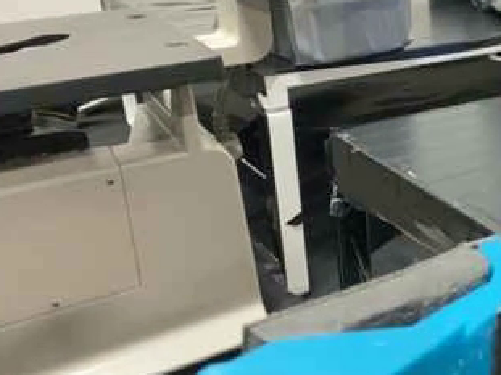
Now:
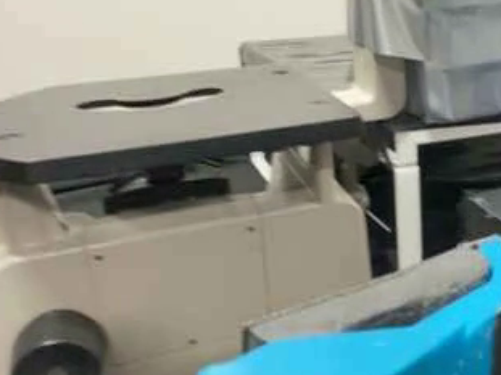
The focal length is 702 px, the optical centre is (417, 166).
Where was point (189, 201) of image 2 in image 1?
[40, 158]
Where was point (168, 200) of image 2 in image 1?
[16, 157]
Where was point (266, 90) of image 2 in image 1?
[119, 35]
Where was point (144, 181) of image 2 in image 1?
out of view
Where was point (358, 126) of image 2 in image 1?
[220, 67]
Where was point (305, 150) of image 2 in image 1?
[168, 98]
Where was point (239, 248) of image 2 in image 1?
[99, 204]
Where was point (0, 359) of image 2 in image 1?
out of view
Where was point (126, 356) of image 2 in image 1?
out of view
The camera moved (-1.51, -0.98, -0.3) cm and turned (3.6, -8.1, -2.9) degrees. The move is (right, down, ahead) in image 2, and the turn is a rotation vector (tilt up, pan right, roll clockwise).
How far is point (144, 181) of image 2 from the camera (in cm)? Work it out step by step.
Same point in image 1: out of view, so can't triangulate
Depth: about 41.9 cm
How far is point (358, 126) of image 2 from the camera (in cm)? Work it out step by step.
Same point in image 1: (220, 67)
Lens distortion: small
With the camera's turn undone = (220, 67) rotated by (-3.6, 8.1, 2.9) degrees = (329, 107)
Parallax in x = 329 - 358 = -29 px
Pixels from centre = 329 - 417 = -88 px
Depth = (focal length * move right - pixels from centre * move ahead) / parallax = (702 * (-1.51) - (-88) * (-0.3)) / (-29) = (-1060.02 - 26.4) / (-29) = -1086.42 / (-29) = 37.5 cm
